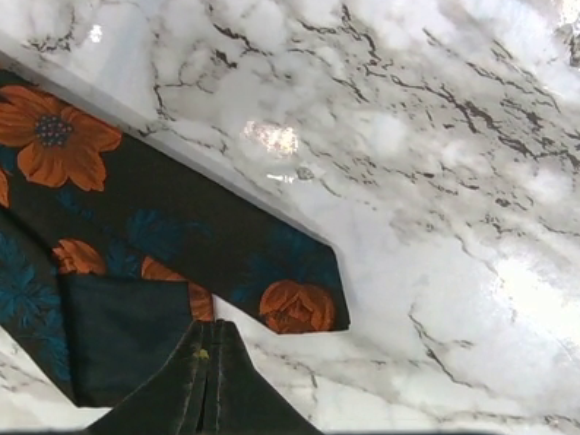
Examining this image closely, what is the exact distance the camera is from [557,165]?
0.475 feet

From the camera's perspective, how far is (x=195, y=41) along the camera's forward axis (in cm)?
15.6

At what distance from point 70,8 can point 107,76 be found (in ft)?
0.069

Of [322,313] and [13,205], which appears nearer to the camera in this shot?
[322,313]

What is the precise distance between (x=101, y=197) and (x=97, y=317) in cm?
4.7

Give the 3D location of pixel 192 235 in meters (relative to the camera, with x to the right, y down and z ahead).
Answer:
(-0.028, 0.005, 0.164)

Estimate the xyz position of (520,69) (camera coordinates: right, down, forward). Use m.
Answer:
(0.053, -0.034, 0.140)

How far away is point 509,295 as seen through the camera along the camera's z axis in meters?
0.158

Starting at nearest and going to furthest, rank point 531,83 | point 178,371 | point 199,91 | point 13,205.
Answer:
1. point 178,371
2. point 531,83
3. point 199,91
4. point 13,205

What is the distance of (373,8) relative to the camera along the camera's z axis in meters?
0.143

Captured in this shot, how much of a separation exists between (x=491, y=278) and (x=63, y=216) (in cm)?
12.8

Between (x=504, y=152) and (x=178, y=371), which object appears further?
(x=504, y=152)

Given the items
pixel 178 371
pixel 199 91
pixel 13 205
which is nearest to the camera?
pixel 178 371

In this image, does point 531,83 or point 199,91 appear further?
point 199,91

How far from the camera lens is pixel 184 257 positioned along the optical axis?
16.8cm

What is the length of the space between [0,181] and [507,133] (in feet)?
0.500

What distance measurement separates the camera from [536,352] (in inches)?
6.37

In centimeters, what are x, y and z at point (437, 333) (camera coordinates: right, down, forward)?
(4.2, 3.4, 16.7)

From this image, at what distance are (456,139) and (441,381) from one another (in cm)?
7.2

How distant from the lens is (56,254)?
186 millimetres

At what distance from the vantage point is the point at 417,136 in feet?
0.494

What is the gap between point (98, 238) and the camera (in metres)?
0.176

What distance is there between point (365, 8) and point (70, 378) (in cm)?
15.3
